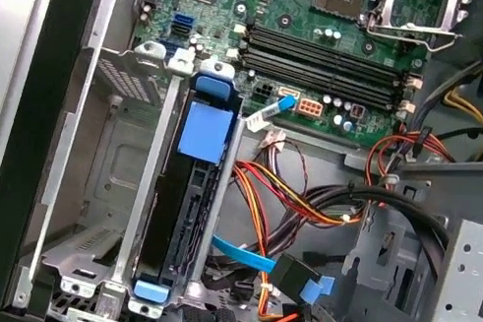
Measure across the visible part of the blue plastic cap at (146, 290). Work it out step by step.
Physical size ≈ 1.7 cm
Edges: (134, 287), (167, 296)
Apparent size = √((167 − 134)² + (296 − 287)²) = 34 px
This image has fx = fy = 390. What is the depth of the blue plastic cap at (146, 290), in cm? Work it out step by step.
Distance = focal length × physical size ÷ apparent size = 390 × 1.7 ÷ 34 = 19.5 cm
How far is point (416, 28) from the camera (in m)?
0.321
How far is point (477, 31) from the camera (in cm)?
29.3
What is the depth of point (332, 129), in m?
0.338
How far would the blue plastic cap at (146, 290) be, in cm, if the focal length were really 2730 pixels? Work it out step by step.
Distance = focal length × physical size ÷ apparent size = 2730 × 1.7 ÷ 34 = 136.5 cm
